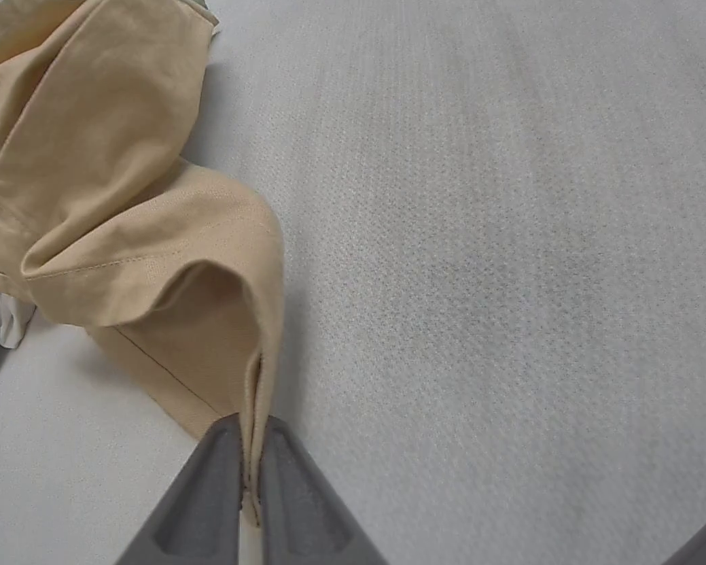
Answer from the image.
viewer distance to the spot at x=106, y=147: 11.1 centimeters
the spot at x=435, y=538 camera range: 6.9 centimeters
nearer the camera, the spot at x=326, y=230 or the spot at x=538, y=232: The spot at x=538, y=232
